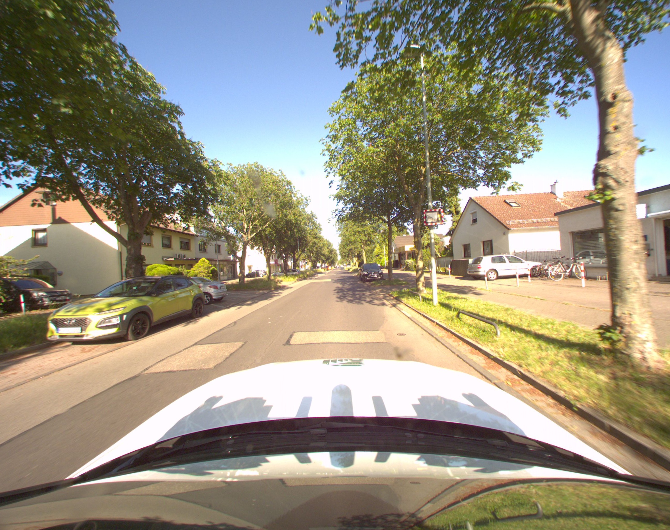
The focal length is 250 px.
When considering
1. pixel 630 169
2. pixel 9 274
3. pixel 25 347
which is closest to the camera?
pixel 630 169

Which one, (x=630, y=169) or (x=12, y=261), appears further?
(x=12, y=261)

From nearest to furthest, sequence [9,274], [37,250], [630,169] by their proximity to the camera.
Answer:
[630,169] → [9,274] → [37,250]

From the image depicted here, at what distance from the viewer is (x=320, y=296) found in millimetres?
12515

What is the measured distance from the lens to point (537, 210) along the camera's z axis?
1881 cm

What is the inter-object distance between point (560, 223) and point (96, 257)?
3115cm

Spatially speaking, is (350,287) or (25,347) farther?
(350,287)

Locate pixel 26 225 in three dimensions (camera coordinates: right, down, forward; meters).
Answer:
(-23.90, -2.87, 19.11)

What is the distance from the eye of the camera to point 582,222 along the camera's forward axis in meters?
12.2

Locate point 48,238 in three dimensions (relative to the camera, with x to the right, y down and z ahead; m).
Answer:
(-22.23, -1.85, 19.15)

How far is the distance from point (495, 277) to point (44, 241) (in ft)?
106

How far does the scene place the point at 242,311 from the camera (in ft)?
31.2

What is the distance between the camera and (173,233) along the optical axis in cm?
2676

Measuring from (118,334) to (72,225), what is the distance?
20.7 m

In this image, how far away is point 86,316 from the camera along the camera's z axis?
5.67 metres

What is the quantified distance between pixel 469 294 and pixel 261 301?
9144mm

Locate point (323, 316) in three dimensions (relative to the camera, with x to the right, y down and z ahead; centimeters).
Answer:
(-49, 157, 746)

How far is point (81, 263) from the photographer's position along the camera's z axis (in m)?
19.3

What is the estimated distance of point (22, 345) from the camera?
5.74 meters

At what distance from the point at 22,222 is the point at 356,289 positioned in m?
25.8

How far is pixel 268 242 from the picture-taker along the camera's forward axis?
28.6m

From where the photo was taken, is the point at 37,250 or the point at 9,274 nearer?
the point at 9,274

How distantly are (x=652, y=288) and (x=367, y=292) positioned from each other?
411 inches
